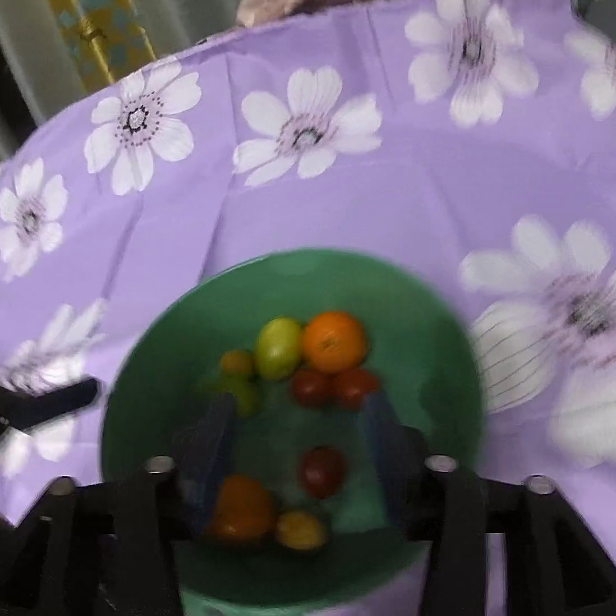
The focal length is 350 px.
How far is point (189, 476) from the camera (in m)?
0.07
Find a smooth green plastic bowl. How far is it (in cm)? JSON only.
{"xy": [259, 594], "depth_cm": 11.1}
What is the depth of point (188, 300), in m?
0.23
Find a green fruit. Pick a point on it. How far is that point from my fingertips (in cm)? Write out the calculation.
Where the fingertips would meet: at (306, 405), depth ~ 12.9 cm
Green fruit: at (277, 346), depth ~ 23.7 cm
Forward = object depth - fingertip depth = 23.7 - 12.9 = 10.8 cm
Right of the fingertips ~ -1.8 cm
Down from the fingertips ~ -1.1 cm
Straight-line distance = sqrt(forward**2 + right**2 + down**2) = sqrt(10.8**2 + (-1.8)**2 + (-1.1)**2) = 11.0 cm
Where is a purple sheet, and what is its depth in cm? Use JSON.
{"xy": [471, 138], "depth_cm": 42.2}
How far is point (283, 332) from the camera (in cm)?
23.9
